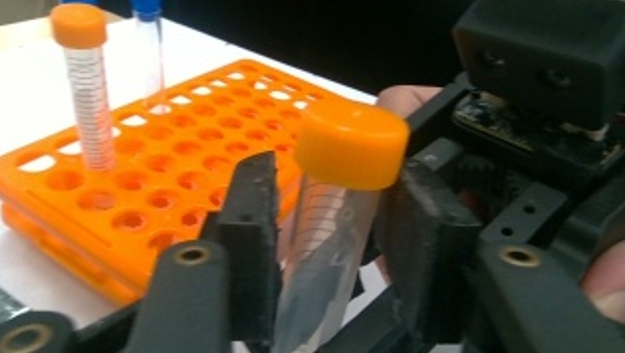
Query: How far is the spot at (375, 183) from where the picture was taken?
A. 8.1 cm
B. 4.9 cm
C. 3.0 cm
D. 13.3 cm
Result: A.
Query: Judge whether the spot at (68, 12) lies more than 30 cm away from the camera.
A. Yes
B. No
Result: B.
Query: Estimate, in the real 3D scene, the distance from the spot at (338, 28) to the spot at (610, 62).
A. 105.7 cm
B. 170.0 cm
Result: A.
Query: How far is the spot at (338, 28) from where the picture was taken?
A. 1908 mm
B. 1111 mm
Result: B.
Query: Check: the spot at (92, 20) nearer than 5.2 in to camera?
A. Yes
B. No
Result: B.
